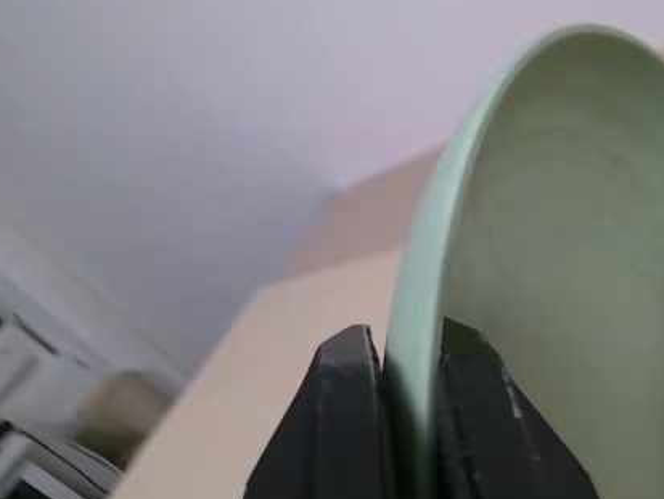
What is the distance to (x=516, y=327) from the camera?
13.3cm

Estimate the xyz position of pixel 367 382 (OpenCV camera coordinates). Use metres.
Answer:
(0.004, 0.015, 0.070)

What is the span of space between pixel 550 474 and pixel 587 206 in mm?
107

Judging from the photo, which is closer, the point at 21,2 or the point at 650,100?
the point at 650,100

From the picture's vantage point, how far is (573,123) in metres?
0.146

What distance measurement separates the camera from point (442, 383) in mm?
70

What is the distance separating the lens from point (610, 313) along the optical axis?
15.9cm

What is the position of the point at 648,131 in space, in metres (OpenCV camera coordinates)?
(0.081, -0.030, 0.166)

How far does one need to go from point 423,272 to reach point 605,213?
0.099 metres

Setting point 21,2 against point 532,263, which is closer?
point 532,263

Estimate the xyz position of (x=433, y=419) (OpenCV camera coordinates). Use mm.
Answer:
(11, 19, 69)

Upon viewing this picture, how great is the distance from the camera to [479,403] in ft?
0.221

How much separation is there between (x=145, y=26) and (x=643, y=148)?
81.4cm

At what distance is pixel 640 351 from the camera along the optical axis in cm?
16.4

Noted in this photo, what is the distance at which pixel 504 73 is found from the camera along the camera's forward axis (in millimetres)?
105

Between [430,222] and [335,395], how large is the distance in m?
0.028

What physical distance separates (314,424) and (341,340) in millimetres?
15

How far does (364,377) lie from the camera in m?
0.071

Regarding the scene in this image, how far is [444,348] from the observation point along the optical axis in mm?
75
